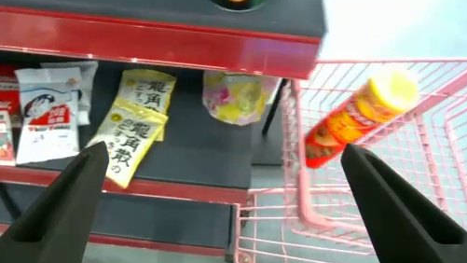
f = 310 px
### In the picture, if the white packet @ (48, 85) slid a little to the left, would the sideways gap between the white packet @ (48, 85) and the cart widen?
yes

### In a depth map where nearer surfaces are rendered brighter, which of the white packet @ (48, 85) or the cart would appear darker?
the cart

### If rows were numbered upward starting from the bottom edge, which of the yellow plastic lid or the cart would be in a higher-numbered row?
the yellow plastic lid

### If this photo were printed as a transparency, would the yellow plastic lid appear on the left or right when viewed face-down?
left

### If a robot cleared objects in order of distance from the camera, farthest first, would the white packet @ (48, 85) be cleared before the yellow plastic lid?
yes

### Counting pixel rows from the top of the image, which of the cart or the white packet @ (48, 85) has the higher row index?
the cart

